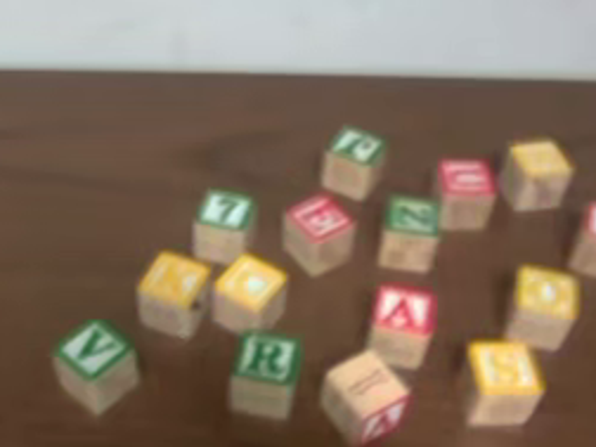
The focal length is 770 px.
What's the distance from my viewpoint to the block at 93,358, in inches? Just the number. 15.0
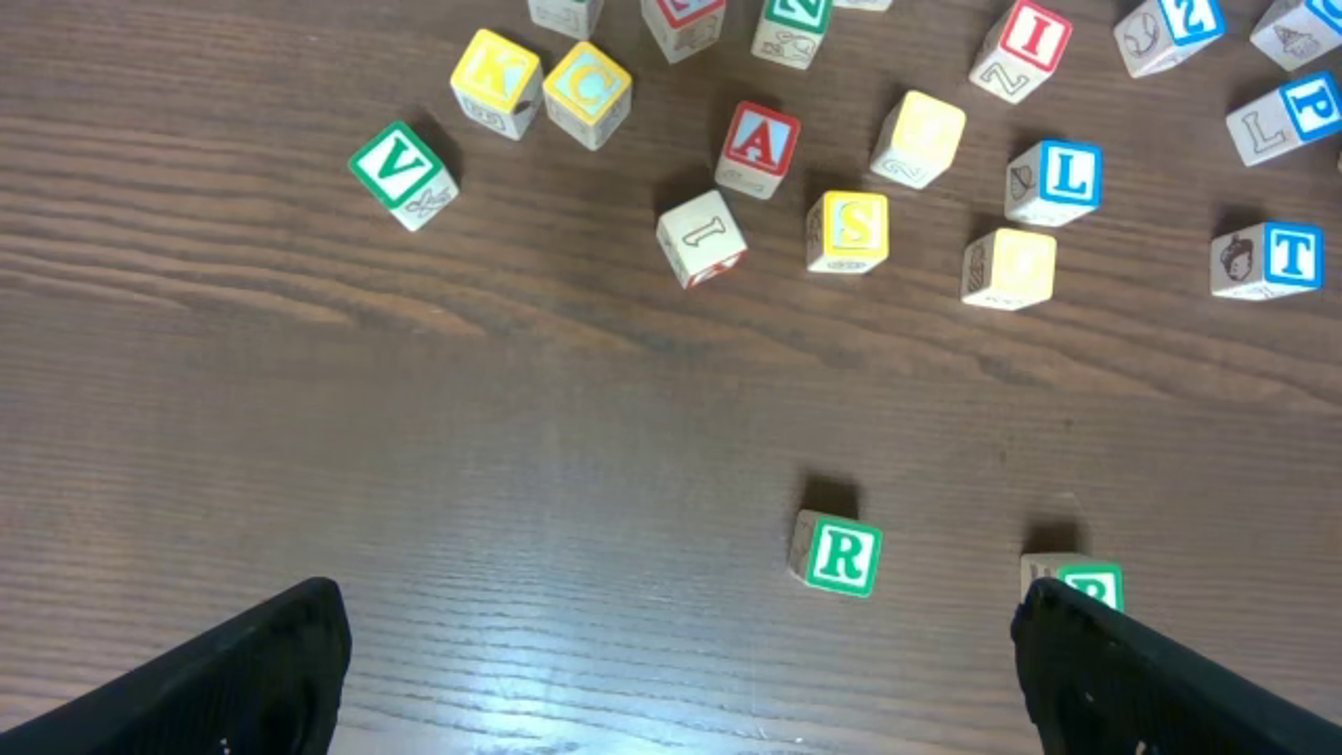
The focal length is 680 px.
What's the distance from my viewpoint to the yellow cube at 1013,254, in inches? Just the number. 12.2
